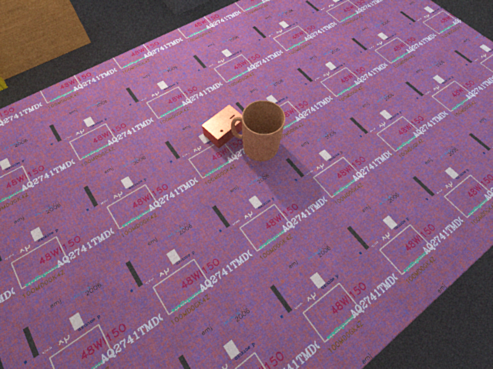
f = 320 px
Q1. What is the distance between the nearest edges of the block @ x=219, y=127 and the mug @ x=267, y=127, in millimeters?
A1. 9

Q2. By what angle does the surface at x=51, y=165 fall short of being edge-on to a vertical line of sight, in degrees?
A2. 90

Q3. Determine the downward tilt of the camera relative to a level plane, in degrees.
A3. 64

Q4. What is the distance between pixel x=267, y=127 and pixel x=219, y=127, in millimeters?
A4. 121

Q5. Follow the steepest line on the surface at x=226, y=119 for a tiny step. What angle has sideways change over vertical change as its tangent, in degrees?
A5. 89

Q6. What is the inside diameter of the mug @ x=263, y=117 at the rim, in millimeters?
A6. 91

